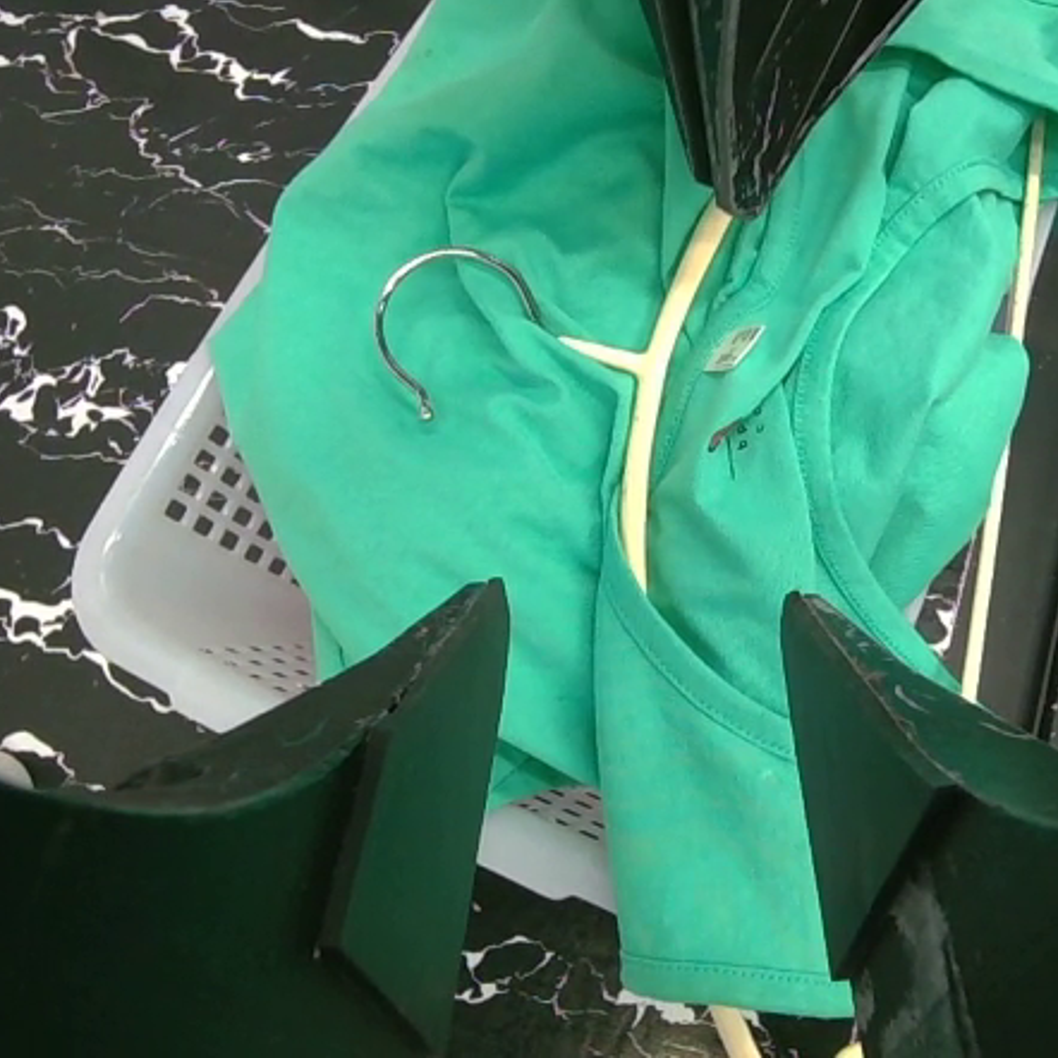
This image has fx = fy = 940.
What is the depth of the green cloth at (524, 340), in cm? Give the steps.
True span ≈ 23.8 cm
Endpoints: (271, 239), (978, 521)
Span in pixels = sqrt((978 - 271)^2 + (521 - 239)^2) = 761 px
Depth = focal length * true span / span in pixels = 940 * 23.8 / 761 = 29.4 cm
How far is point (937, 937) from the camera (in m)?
0.075
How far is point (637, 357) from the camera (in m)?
0.273
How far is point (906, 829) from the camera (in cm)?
8.2
